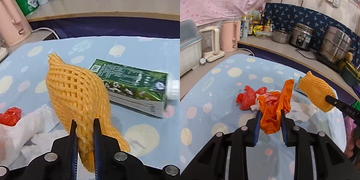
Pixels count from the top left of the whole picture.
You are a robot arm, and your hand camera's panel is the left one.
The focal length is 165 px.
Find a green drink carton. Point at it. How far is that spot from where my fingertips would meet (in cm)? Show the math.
Where the fingertips would meet: pixel (87, 129), depth ≈ 12.9 cm
Green drink carton: pixel (135, 86), depth ≈ 20.0 cm
Forward = object depth − fingertip depth = 20.0 − 12.9 = 7.1 cm
Right of the fingertips ≈ 6.1 cm
Down from the fingertips ≈ -3.3 cm
Straight-line distance = √(forward² + right² + down²) = √(7.1² + 6.1² + (-3.3)²) = 9.9 cm
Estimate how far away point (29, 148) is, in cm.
21.4
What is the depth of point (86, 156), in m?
0.106
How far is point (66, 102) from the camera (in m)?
0.131
